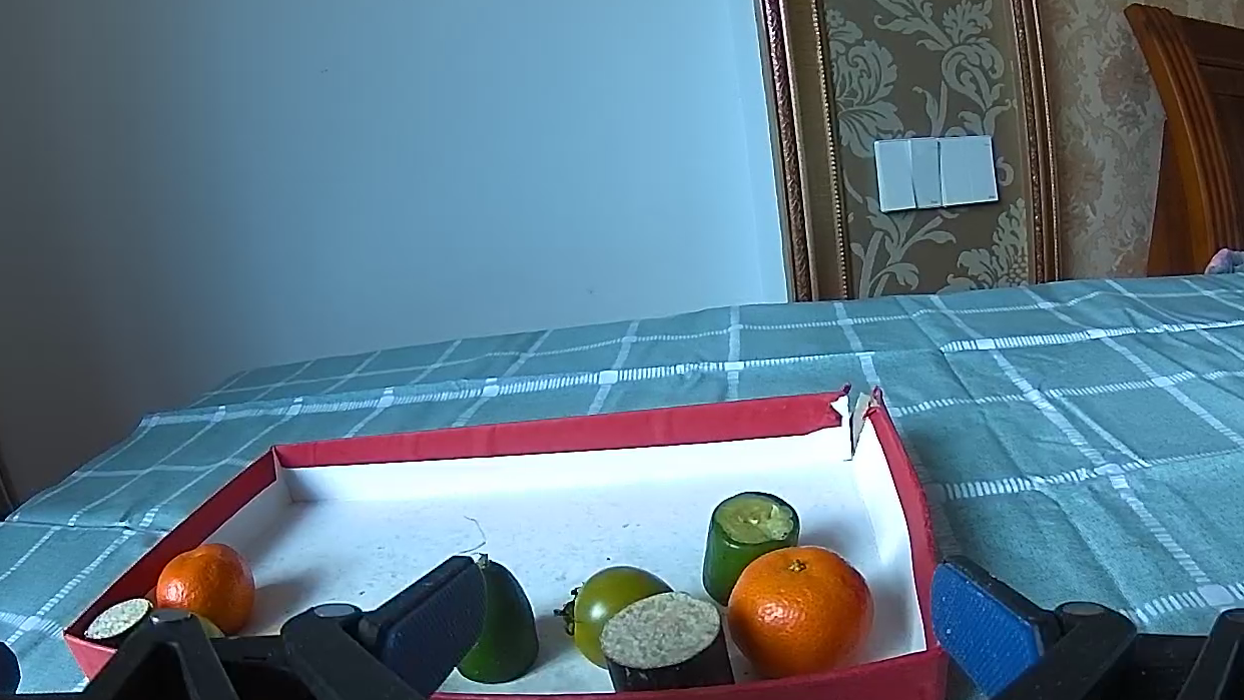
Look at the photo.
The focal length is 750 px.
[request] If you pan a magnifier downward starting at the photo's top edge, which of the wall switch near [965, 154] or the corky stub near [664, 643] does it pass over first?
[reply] the wall switch
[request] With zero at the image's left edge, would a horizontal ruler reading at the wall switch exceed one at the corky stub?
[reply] yes
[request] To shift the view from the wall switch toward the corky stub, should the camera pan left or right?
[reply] left
